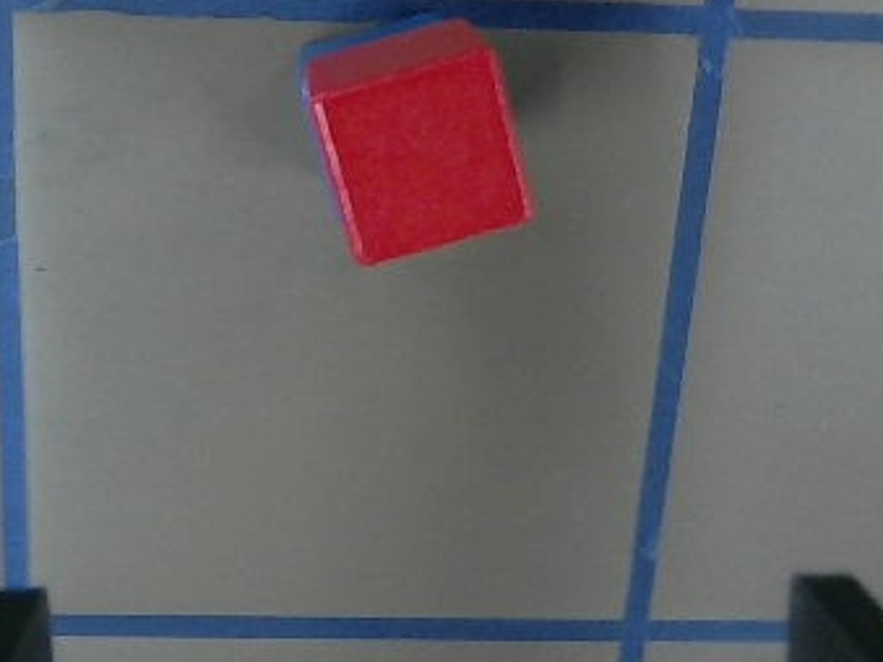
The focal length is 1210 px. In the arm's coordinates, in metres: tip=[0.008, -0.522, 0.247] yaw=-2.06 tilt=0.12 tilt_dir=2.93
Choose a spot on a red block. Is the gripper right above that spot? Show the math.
Red block: at (407, 100)
Spot straight below the gripper: (347, 249)
Gap right in the image ≈ 0.017 m
Gap up in the image ≈ 0.041 m
Image right, in the arm's axes = (cos(yaw), sin(yaw)) = (cos(-2.06), sin(-2.06)) = (-0.470, -0.883)
Image up, in the arm's axes = (-sin(yaw), cos(yaw)) = (0.883, -0.470)
Move = gap right × image right + gap up × image up = 0.017 × (-0.470, -0.883) + 0.041 × (0.883, -0.470) = (0.028, -0.034) m
New position = tip + move = (0.008, -0.522) + (0.028, -0.034) = (0.036, -0.556) m
Length of the move = √(0.028² + (-0.034)²) = 0.044 m
Lined up (within 0.02 m)? 0.044 ≥ 0.02, so no
